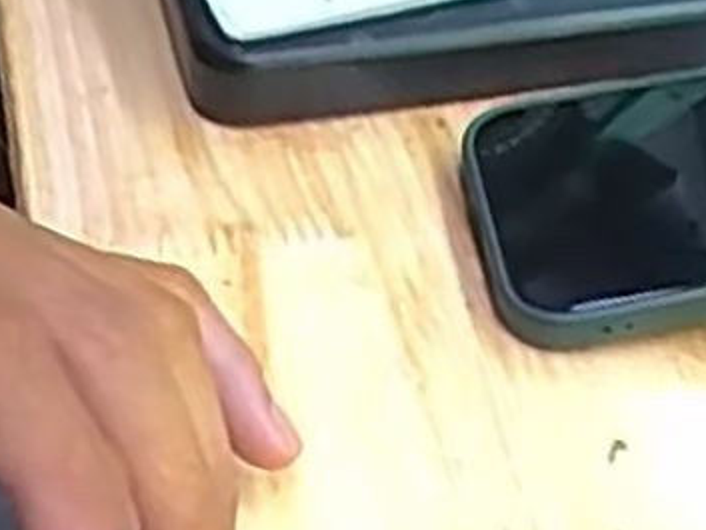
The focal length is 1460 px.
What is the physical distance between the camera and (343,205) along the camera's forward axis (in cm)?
34.9

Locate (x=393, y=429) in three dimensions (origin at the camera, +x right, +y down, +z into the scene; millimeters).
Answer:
(9, 33, 300)

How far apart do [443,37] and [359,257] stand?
6.5 cm

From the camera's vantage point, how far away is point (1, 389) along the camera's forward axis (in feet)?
0.69

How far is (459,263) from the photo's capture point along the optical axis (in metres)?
0.33

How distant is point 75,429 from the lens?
218 millimetres

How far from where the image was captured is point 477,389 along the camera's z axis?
311 millimetres

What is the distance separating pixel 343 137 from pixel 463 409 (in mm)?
90

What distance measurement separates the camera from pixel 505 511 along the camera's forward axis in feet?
0.94

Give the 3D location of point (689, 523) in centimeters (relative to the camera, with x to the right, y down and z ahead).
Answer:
(6.6, 5.1, 28.2)

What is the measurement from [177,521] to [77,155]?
0.494 feet

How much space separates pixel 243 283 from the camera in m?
0.33

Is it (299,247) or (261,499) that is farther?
(299,247)

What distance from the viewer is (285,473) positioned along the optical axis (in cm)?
28.8

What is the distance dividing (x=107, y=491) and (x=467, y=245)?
13.9 centimetres

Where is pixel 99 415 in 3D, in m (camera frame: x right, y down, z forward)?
(-0.037, 0.022, 0.225)

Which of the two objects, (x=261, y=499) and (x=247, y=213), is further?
(x=247, y=213)

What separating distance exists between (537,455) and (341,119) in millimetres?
111

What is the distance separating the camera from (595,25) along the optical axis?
1.221 feet
